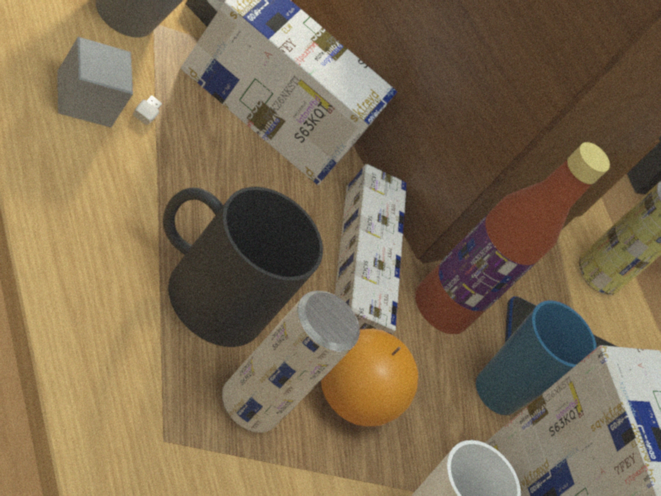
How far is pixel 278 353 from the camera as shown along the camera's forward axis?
3.811 ft

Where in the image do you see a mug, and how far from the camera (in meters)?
(225,277), 1.206 meters

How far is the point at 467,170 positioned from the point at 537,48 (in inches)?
5.39

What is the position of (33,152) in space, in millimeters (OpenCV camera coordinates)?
(-246, -79, 1279)

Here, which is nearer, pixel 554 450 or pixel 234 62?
pixel 554 450

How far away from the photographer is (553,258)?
154.9 centimetres

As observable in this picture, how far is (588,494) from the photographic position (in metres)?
1.163

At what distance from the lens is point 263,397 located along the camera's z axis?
1.189m

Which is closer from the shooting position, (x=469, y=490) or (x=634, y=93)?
(x=469, y=490)

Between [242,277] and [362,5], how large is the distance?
375 mm

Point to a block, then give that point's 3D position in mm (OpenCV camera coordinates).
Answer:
(94, 82), at (-197, -138, 1292)

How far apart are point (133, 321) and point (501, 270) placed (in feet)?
1.067

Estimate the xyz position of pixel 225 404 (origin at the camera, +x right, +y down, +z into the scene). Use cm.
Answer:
(-8.2, 12.3, 122.0)

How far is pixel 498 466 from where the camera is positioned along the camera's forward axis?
1209mm

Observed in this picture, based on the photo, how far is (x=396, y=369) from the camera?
4.078 feet

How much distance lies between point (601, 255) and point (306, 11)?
0.377 metres

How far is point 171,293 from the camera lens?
1.261 m

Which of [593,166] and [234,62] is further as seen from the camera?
[234,62]

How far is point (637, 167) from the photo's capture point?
333.2cm
